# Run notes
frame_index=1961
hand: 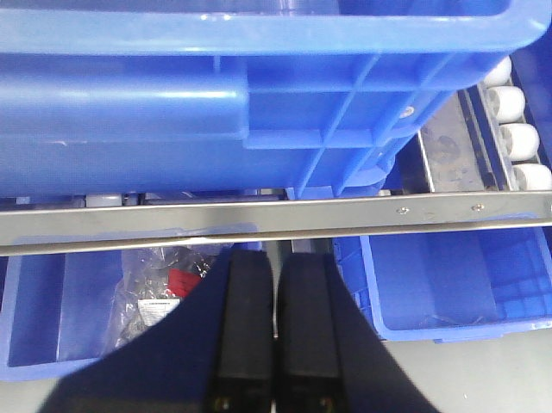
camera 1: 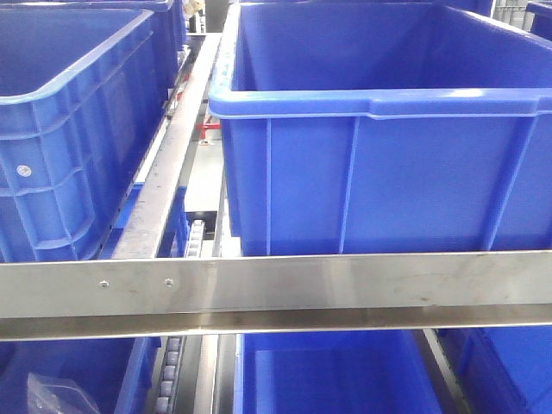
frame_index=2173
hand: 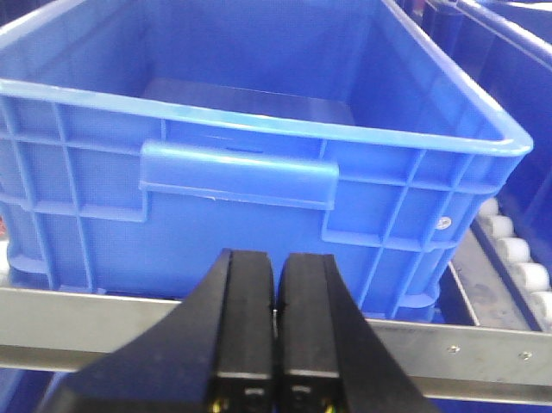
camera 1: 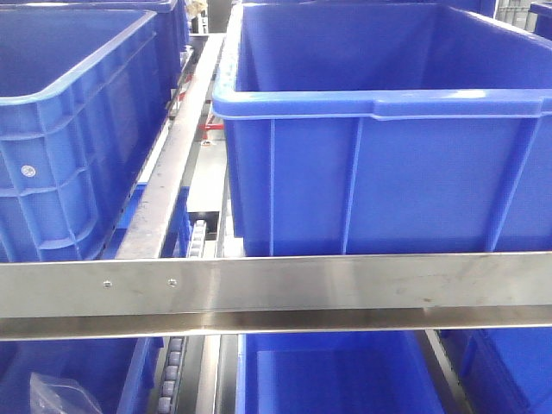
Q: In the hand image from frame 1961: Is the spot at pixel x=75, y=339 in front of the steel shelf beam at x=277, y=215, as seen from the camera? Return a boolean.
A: false
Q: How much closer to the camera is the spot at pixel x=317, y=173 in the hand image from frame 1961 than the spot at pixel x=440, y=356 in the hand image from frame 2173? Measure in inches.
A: 3 inches
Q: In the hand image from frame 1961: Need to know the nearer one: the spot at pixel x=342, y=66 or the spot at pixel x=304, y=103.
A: the spot at pixel x=342, y=66
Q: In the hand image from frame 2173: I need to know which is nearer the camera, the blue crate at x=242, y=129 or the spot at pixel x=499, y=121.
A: the blue crate at x=242, y=129
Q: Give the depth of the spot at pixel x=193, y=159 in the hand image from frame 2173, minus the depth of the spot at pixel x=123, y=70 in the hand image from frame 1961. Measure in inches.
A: 3 inches
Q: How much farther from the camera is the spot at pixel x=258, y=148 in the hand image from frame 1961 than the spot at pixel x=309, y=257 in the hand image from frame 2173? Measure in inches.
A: 3 inches
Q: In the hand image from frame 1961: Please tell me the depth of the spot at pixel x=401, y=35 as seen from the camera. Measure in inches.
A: 5 inches
